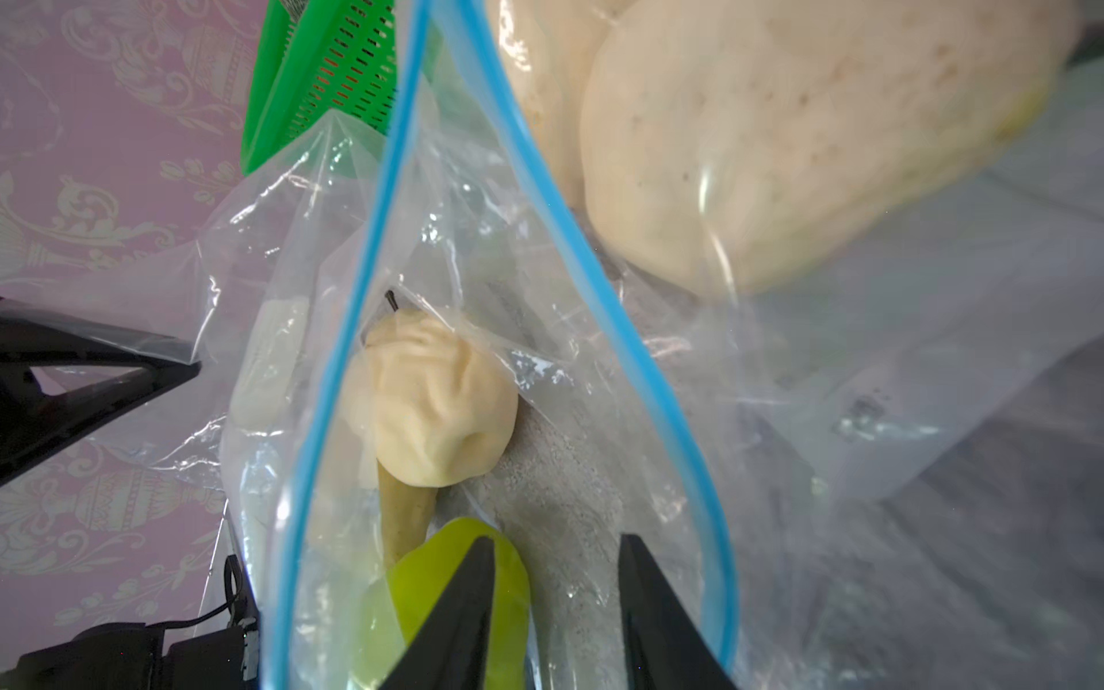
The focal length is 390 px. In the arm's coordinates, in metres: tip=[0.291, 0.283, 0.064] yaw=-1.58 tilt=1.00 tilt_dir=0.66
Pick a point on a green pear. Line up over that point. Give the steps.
Green pear: pixel (413, 585)
Going straight down, the gripper lands at: (661, 530)
Error right in the image ≈ -0.064 m
Error up in the image ≈ -0.018 m
Image right, in the arm's axes = (cos(yaw), sin(yaw)) = (cos(-1.58), sin(-1.58)) = (-0.009, -1.000)
Image up, in the arm's axes = (-sin(yaw), cos(yaw)) = (1.000, -0.009)
Move = error right * image right + error up * image up = -0.064 * (-0.009, -1.000) + (-0.018) * (1.000, -0.009) = (-0.017, 0.064) m
New position = tip + move = (0.291, 0.283) + (-0.017, 0.064) = (0.274, 0.347) m
Length of the move = sqrt((-0.017)^2 + 0.064^2) = 0.066 m
Already lined up (within 0.02 m)? 0.066 >= 0.02, so no
